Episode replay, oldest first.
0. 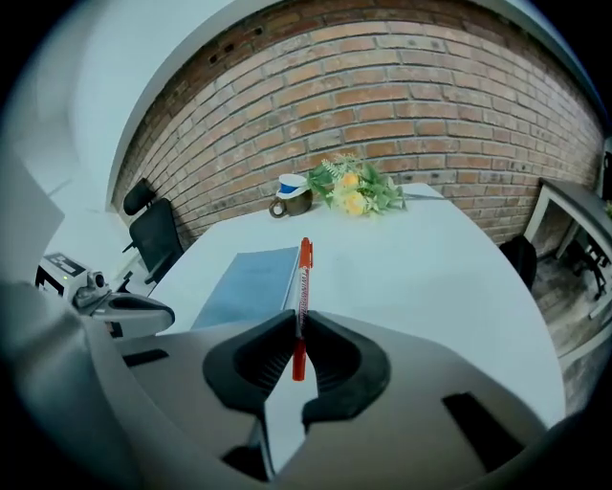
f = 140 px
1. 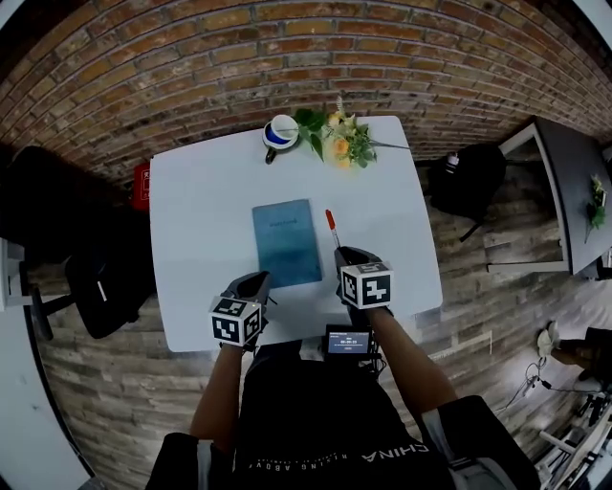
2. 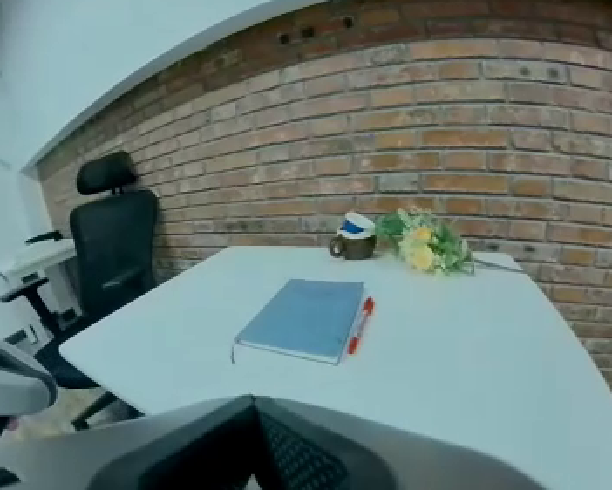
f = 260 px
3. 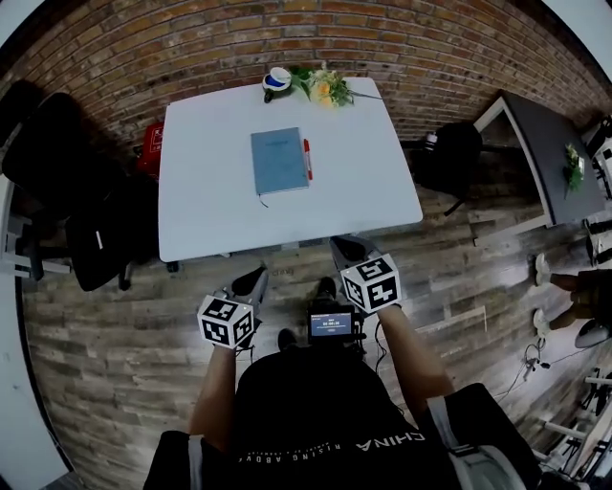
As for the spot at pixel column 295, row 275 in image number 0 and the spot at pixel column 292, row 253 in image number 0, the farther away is the spot at pixel column 292, row 253 in image number 0.
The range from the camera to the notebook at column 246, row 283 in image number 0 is 22.9 centimeters.
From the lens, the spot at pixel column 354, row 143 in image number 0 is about 40.7 centimeters away.
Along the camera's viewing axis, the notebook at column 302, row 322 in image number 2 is 39.1 centimeters out.
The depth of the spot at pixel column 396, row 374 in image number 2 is 28.2 centimeters.
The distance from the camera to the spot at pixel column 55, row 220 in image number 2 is 163.3 centimeters.
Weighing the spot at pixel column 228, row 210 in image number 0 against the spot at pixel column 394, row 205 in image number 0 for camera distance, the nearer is the spot at pixel column 394, row 205 in image number 0.
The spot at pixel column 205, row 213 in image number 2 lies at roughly 102.1 centimeters from the camera.
